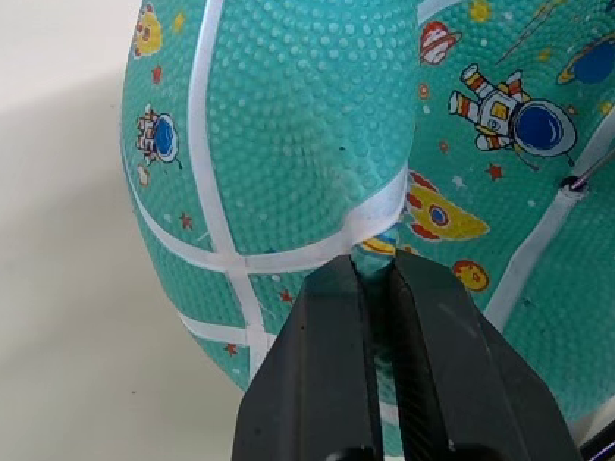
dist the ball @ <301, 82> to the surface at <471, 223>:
8.9cm.
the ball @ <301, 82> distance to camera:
9.4cm.
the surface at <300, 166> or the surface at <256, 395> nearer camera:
The surface at <256, 395>.
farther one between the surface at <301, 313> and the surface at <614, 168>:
The surface at <614, 168>.
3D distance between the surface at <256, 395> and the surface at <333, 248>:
3.6cm.
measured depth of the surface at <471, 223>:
16.5cm.
